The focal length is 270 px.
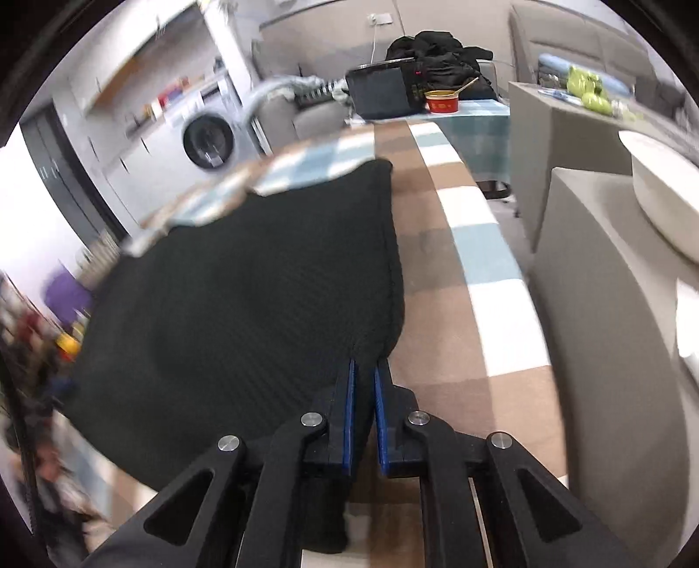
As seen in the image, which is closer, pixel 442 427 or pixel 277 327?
pixel 442 427

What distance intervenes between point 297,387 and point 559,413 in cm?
14.5

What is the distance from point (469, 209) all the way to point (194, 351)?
25.9 centimetres

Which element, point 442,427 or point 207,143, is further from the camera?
point 207,143

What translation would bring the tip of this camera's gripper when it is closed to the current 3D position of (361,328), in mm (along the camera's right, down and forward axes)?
(-1, -22, 19)

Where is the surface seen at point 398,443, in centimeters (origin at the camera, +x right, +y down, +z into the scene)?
(1.1, 4.0, 6.9)

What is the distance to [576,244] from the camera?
0.151 metres

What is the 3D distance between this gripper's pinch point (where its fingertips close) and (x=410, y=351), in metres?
0.037

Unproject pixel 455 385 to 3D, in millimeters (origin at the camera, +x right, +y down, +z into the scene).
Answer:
(50, 45, 133)

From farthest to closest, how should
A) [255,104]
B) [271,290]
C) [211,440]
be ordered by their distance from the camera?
[255,104] → [271,290] → [211,440]

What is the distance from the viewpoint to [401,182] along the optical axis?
27.2cm

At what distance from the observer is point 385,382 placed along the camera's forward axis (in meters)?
0.100

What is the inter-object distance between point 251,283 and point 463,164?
0.266 metres

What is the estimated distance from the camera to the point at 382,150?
1.148ft

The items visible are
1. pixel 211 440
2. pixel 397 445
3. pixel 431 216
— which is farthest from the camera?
pixel 431 216

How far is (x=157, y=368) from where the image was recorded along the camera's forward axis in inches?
6.90

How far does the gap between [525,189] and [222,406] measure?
0.783m

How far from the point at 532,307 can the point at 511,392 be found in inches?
2.35

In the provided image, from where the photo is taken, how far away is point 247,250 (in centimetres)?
22.6

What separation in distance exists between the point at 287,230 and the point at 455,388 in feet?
0.609

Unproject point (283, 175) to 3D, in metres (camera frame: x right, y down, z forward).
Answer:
(-0.126, -0.205, 0.387)

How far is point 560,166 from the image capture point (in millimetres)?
370

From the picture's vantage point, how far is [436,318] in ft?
0.528

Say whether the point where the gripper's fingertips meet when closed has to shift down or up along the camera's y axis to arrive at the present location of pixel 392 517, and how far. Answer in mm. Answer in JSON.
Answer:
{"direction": "down", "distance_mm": 61}

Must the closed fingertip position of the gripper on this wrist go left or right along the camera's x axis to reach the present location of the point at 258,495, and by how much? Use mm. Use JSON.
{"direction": "left", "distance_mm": 25}

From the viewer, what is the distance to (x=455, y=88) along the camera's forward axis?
746 millimetres

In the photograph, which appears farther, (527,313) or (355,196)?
(355,196)
